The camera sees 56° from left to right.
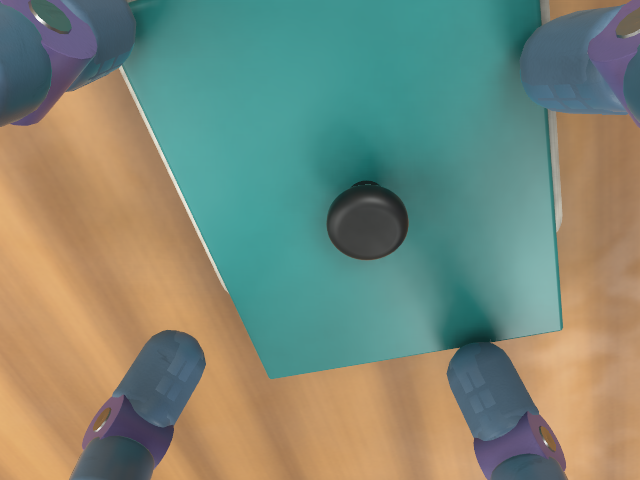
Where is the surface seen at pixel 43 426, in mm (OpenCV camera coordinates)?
(-132, 89, 284)

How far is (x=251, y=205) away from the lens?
175 mm

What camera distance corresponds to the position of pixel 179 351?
19.1 cm

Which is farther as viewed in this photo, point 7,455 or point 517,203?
point 7,455

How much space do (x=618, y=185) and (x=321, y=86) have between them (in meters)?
0.11

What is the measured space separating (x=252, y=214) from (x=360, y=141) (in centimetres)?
3.9

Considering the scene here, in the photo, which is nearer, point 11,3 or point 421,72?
point 11,3

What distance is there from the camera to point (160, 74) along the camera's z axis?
0.15 meters

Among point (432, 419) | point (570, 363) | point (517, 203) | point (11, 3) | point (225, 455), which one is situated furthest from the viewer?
point (225, 455)

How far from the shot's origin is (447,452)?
284 millimetres

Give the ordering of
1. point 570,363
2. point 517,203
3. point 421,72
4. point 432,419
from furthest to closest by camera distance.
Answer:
point 432,419 → point 570,363 → point 517,203 → point 421,72

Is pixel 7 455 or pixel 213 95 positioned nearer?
pixel 213 95

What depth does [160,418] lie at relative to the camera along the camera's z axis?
184 mm

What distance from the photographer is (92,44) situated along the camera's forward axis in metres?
0.12

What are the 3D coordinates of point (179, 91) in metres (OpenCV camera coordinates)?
(-0.037, -0.039, 0.156)

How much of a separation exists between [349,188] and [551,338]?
0.13 meters

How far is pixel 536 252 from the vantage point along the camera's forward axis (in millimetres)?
180

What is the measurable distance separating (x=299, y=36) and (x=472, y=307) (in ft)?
0.34

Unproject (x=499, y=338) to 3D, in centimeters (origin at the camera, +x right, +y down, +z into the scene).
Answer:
(6.1, 3.3, 20.1)

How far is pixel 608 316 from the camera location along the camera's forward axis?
0.23m

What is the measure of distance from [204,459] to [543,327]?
18.1 cm

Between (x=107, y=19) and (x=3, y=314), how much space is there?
0.541 feet

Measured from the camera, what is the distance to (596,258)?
217 mm
